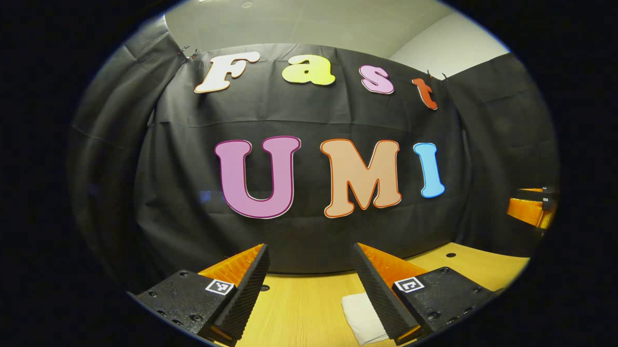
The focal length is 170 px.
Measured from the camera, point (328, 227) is 550 millimetres away.
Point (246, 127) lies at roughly 537 millimetres from the camera.
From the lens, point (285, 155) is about 541 millimetres away.
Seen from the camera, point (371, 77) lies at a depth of 624 millimetres.
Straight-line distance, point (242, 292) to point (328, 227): 518 millimetres.
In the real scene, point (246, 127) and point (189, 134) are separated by 247 millimetres, point to point.
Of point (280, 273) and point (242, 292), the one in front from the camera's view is point (242, 292).
